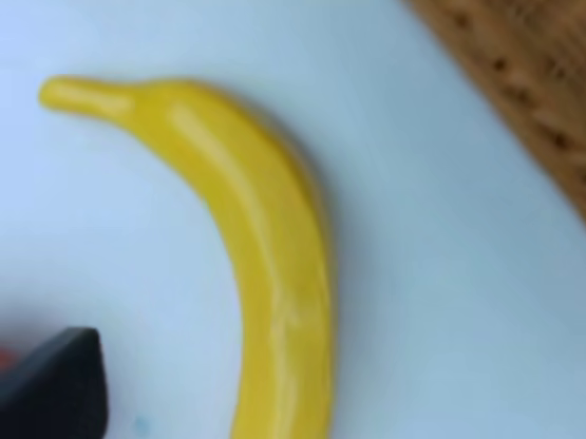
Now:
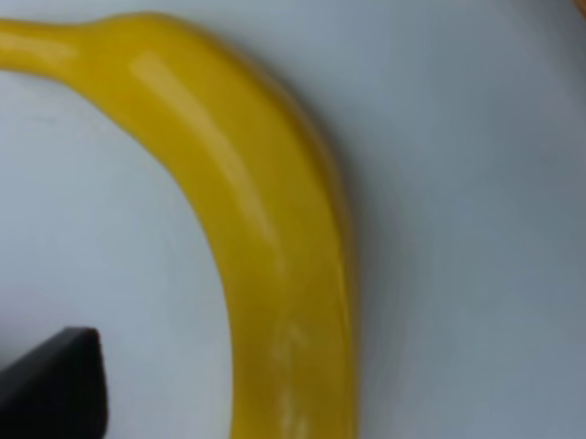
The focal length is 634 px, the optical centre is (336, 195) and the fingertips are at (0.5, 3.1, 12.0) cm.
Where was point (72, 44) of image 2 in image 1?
[125, 99]
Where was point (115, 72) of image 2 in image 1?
[159, 121]
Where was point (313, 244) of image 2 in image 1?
[302, 247]
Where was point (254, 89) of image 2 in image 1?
[262, 136]
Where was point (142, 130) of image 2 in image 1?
[177, 162]
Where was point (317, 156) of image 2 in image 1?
[307, 185]
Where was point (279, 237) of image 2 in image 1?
[278, 243]
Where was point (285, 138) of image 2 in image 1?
[284, 172]
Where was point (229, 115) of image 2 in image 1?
[243, 155]
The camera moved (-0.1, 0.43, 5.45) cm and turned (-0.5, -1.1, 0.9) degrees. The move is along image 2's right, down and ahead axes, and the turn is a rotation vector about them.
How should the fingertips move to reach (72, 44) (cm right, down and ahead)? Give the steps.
In image 1: (125, 99)
Lens distortion: small
Without the rotation = (125, 99) rotated by (0.5, 1.1, -0.9) degrees = (137, 97)
Parallax in x = 137 − 72 = 65 px
Pixels from centre = 137 − 336 = -199 px
Depth = (focal length × move right − pixels from centre × move ahead) / parallax = (634 × (-0.1) − (-199) × 5.45) / 65 = (-63.4 − (-1084.55)) / 65 = 1021.15 / 65 = 15.7 cm
Right of the camera = (x − centre x) × depth / focal length = (72 − 336) × 15.7 / 634 = -6.5 cm
Down from the camera = (y − centre y) × depth / focal length = (44 − 195) × 15.7 / 634 = -3.7 cm
Offset = (right, down, depth) − fingertips = (-6.5, -3.7, 15.7) − (0.5, 3.1, 12.0) = (-7.0, -6.8, 3.7) cm
Is that point where the fingertips would close? no
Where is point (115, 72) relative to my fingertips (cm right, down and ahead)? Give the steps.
In image 1: (159, 121)
Lens distortion: small
Without the rotation = (159, 121) rotated by (0.5, 1.1, -0.9) degrees = (171, 118)
Parallax in x = 171 − 115 = 56 px
Pixels from centre = 171 − 336 = -165 px
Depth = (focal length × move right − pixels from centre × move ahead) / parallax = (634 × (-0.1) − (-165) × 5.45) / 56 = (-63.4 − (-899.25)) / 56 = 835.85 / 56 = 14.9 cm
Right of the camera = (x − centre x) × depth / focal length = (115 − 336) × 14.9 / 634 = -5.2 cm
Down from the camera = (y − centre y) × depth / focal length = (72 − 195) × 14.9 / 634 = -2.9 cm
Offset = (right, down, depth) − fingertips = (-5.2, -2.9, 14.9) − (0.5, 3.1, 12.0) = (-5.7, -6.0, 2.9) cm
Is that point where the fingertips would close? no
